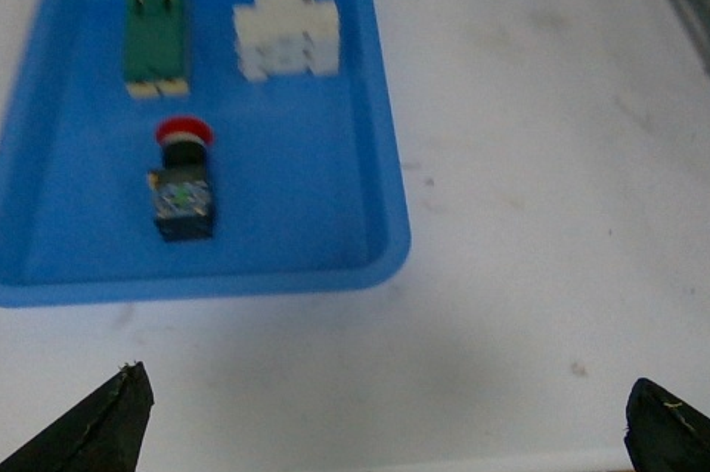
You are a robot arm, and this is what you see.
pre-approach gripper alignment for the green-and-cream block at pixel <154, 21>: Left by 131 millimetres, then up by 0 millimetres.
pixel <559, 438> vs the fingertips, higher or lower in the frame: Lower.
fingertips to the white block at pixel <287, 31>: 358 millimetres.
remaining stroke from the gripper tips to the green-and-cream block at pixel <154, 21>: 373 millimetres.
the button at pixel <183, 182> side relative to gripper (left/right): Left.
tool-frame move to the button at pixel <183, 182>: Left by 92 millimetres, then down by 70 millimetres, then forward by 244 millimetres.
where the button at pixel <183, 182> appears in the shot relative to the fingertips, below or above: Above.
